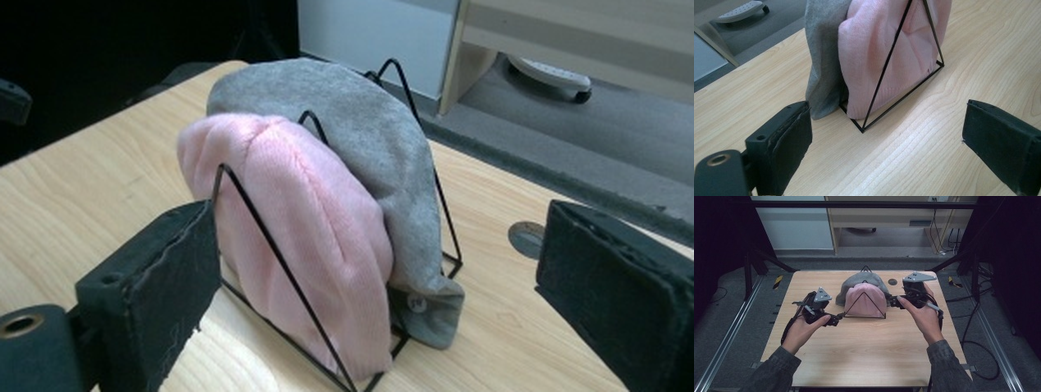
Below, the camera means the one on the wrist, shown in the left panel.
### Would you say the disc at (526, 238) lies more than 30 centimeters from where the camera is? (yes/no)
yes

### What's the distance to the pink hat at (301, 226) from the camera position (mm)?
195

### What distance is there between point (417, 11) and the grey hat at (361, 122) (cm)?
128.9

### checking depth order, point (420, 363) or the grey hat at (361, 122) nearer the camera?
grey hat at (361, 122)

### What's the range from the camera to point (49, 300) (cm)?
33.2

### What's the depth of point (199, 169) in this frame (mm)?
220

